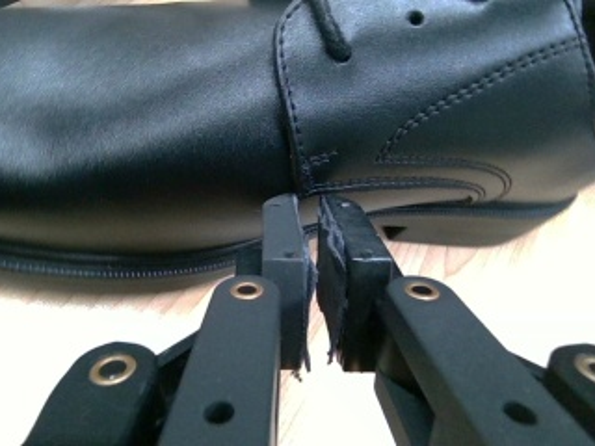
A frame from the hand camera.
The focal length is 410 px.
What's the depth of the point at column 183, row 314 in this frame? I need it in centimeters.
12.8
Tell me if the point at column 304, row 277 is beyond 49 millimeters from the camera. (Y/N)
Y
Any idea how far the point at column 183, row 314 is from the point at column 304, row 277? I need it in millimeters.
63
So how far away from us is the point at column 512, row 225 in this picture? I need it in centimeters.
18.4
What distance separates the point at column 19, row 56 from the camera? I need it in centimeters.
10.3
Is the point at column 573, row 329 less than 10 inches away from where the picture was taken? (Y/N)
Y
